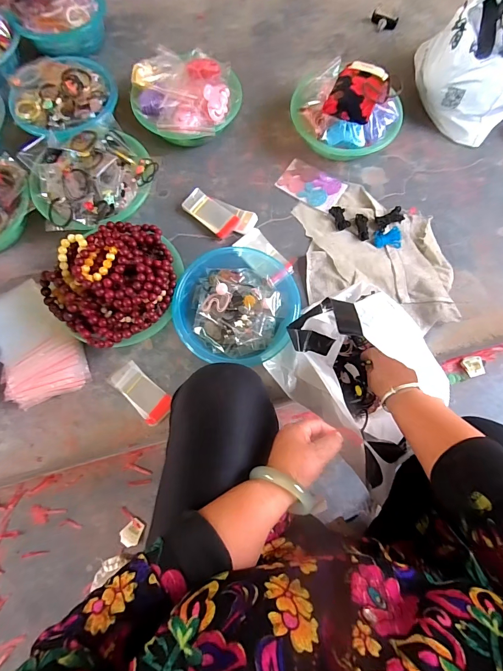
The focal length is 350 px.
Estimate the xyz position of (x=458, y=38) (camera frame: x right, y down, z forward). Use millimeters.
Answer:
(428, -615, 714)

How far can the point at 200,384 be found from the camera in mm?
453

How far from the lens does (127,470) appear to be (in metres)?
0.797

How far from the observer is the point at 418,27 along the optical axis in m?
0.951

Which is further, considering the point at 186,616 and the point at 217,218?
the point at 217,218

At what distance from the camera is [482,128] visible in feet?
2.689

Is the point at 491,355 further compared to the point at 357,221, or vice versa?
the point at 491,355

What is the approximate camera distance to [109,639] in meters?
0.269

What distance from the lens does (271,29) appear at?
3.108 feet

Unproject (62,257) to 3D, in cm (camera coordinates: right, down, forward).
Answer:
(-31.6, -13.0, 57.7)

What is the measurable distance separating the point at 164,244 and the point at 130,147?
0.237 metres

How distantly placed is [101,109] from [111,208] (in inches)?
9.30

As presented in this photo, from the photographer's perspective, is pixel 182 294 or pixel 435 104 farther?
pixel 435 104

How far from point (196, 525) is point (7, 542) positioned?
2.214ft

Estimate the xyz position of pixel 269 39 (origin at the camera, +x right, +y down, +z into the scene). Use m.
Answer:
(0.048, -0.799, 0.933)

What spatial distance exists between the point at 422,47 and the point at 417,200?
41.7cm

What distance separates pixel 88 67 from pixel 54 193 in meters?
0.317

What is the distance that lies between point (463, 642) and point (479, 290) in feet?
2.232

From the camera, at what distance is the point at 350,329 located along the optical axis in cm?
46.4

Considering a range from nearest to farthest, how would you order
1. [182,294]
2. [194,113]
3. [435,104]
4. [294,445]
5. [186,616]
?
[186,616], [294,445], [182,294], [194,113], [435,104]

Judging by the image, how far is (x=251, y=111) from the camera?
2.735 feet

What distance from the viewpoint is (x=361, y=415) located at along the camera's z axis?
2.164 ft

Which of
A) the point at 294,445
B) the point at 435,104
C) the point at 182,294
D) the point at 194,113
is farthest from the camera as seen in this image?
the point at 435,104
